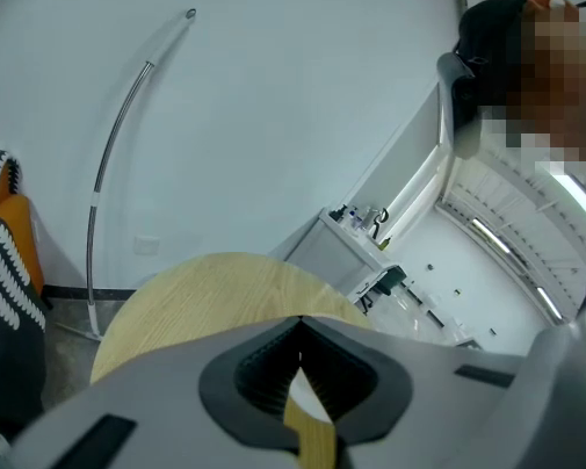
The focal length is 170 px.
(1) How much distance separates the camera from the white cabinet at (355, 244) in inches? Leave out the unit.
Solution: 38.3
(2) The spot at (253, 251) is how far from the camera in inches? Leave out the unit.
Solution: 36.0
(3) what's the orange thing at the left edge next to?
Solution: It's next to a dark fabric-like item with a white pattern, by the wall.
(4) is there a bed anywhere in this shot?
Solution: No, no bed visible.
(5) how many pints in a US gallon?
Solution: There are 8 US pints in a US gallon.
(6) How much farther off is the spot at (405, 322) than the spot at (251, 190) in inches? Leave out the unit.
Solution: 90.0
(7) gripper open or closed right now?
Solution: The gripper looks mostly closed, with the jaws meeting at the top and a gap below.
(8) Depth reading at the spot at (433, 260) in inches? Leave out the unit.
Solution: 160.7
